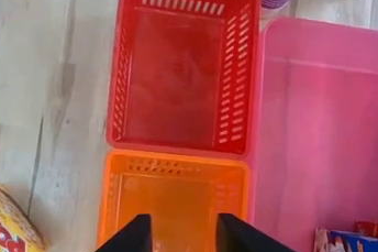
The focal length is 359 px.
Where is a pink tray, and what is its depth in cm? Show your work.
Location: (357, 141)
Edge pixels: (356, 220), (368, 28)
Size in pixels = sqrt((368 - 356)^2 + (220 - 28)^2) = 192 px
Real size: about 17.7 cm
Distance = focal length * real size / size in pixels = 359 * 17.7 / 192 = 33.1 cm
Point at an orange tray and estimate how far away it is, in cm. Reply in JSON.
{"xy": [170, 250], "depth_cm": 32.8}
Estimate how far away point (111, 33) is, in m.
0.331
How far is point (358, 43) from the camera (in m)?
0.313
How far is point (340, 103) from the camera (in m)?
0.354
